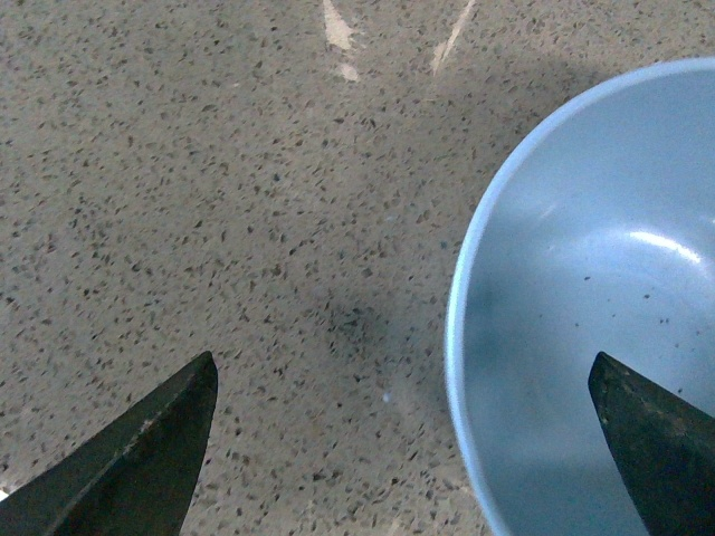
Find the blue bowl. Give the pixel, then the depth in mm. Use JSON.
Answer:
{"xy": [591, 324], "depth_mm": 144}

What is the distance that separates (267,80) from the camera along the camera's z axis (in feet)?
0.51

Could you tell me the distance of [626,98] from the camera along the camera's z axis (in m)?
0.10

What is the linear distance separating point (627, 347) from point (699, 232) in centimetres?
4.3

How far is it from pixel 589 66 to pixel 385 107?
3.10 inches

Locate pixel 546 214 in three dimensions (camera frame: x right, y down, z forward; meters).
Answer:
(0.056, -0.018, 0.132)

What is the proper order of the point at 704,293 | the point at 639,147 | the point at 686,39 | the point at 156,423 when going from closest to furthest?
the point at 156,423
the point at 639,147
the point at 704,293
the point at 686,39

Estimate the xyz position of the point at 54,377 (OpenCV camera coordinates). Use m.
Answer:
(-0.091, 0.031, 0.132)

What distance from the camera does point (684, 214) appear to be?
5.52 inches

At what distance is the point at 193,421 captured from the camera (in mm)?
88

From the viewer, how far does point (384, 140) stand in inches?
6.00

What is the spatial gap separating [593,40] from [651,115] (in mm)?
79

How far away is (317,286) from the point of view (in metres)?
0.14

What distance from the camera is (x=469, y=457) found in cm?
7.9

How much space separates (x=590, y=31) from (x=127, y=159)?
0.17 m

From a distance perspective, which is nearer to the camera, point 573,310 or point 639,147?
point 639,147

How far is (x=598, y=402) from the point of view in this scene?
9.8 centimetres

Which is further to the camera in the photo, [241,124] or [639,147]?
[241,124]
